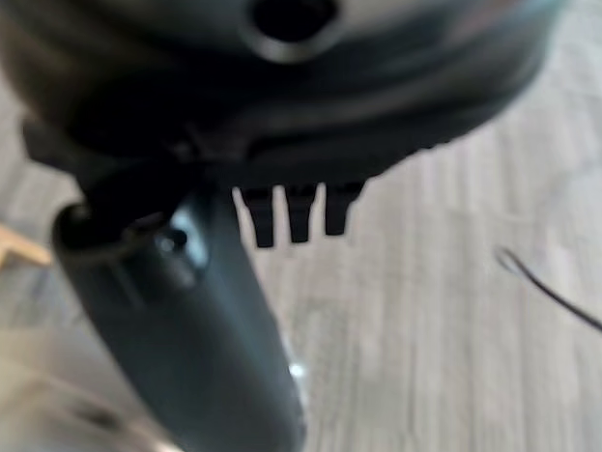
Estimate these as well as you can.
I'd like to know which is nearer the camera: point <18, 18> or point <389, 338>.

point <18, 18>

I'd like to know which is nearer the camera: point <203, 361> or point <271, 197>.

point <203, 361>

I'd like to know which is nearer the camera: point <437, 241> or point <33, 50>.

point <33, 50>

